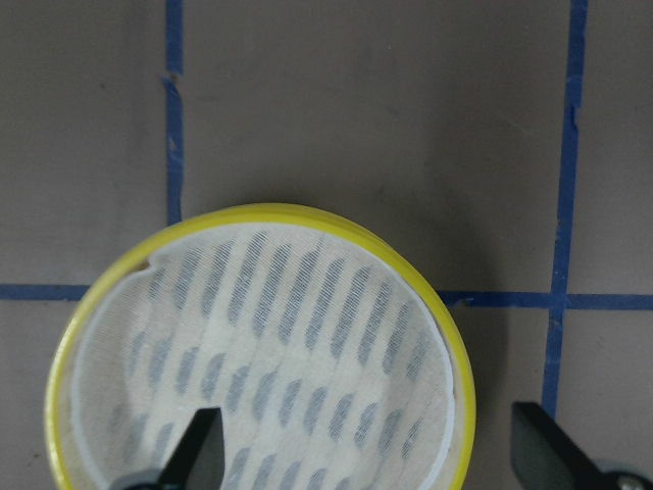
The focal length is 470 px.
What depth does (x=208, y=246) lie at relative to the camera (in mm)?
265

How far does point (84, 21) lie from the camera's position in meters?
0.277

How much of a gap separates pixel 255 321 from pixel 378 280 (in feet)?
0.242

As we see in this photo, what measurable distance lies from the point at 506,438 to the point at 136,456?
0.230 meters

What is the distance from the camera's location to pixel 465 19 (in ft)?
0.907

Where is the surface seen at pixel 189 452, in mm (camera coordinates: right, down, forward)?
(-35, 52, 119)

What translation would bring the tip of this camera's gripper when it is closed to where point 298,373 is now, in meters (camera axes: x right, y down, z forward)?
(-0.029, 0.017, 0.117)

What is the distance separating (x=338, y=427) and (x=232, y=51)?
0.754 feet

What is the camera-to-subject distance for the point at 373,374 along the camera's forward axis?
0.275m

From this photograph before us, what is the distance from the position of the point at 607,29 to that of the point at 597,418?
0.240 m

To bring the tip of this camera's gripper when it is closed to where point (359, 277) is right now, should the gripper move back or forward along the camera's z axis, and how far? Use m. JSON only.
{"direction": "forward", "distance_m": 0.108}

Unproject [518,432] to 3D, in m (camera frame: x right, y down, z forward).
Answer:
(0.057, 0.056, 0.142)

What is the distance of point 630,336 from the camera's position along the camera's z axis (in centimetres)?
29.8

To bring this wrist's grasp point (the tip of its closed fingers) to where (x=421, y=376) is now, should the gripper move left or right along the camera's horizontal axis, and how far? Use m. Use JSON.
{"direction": "right", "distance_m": 0.042}

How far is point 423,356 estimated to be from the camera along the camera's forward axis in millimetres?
272

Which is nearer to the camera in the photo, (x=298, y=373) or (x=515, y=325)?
(x=298, y=373)

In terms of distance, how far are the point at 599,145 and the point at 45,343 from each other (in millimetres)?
364

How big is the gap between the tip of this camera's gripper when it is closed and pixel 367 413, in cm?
12.6

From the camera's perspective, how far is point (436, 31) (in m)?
0.277

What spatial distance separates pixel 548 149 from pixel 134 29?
10.07 inches

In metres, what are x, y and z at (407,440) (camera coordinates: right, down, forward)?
(0.046, 0.115, 0.279)

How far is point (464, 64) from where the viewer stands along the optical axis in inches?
11.00

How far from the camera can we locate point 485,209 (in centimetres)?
28.9
